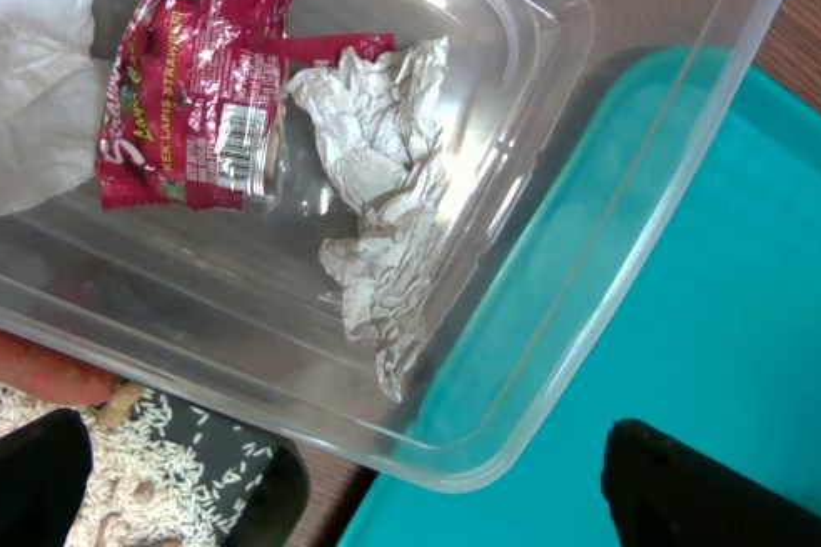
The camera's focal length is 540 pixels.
**where's the red wrapper at 206,82 from the tool tip, lateral vertical and depth
A) 2.1 inches to the right; 1.5 inches down; 5.4 inches forward
B) 2.1 inches to the right; 1.5 inches up; 5.4 inches forward
C) 2.1 inches to the left; 1.5 inches down; 5.4 inches forward
D) 2.1 inches to the left; 1.5 inches up; 5.4 inches forward**
D) 2.1 inches to the left; 1.5 inches up; 5.4 inches forward

